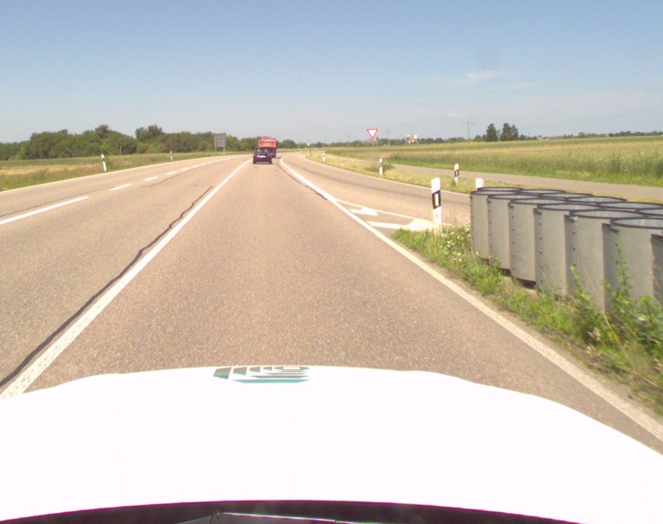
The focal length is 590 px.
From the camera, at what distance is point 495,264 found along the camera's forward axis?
6733mm

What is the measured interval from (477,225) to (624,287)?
10.1 ft

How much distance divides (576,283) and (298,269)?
315 cm

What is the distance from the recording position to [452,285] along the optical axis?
6.80 metres

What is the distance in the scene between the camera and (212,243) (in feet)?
30.2

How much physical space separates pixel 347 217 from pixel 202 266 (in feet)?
18.8

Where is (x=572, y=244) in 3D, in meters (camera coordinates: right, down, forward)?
(2.05, -0.19, 5.52)

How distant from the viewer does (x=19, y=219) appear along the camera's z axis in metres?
12.1

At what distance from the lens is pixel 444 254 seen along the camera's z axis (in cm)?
794

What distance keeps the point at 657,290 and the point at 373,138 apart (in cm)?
3650

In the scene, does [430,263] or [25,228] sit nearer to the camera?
[430,263]

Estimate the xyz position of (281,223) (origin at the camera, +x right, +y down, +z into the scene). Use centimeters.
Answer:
(-104, -76, 1167)

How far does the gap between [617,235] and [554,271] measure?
1.19 meters

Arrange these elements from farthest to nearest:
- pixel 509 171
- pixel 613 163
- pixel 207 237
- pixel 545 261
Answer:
pixel 509 171
pixel 613 163
pixel 207 237
pixel 545 261

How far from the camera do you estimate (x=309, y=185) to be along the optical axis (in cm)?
2307

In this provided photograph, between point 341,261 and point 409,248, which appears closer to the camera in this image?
point 341,261

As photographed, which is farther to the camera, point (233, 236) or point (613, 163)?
point (613, 163)

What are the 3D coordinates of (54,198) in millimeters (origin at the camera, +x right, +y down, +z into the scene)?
(-8467, -1819, 16868)

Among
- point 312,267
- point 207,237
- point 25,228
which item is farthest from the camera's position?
point 25,228

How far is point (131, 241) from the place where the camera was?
922 centimetres

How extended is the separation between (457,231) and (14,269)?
5962 mm

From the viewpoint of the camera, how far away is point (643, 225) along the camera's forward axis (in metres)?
5.16

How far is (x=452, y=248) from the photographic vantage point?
8.14m
